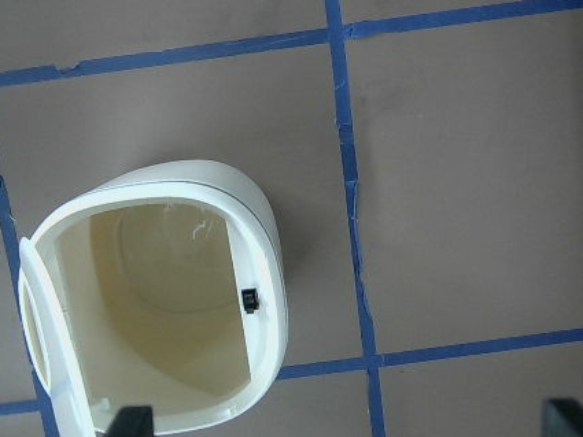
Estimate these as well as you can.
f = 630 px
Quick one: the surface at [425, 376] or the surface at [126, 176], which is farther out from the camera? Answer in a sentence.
The surface at [425, 376] is further away.
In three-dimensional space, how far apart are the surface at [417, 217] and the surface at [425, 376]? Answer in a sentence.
It's about 123 mm.
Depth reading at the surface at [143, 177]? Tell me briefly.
Roughly 346 mm from the viewpoint.
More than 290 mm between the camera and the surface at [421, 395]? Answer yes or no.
yes
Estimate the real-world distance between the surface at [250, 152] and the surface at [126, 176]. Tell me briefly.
Roughly 88 mm.
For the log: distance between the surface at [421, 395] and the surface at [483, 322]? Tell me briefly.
Approximately 72 mm.
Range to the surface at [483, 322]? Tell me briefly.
Depth: 469 mm.
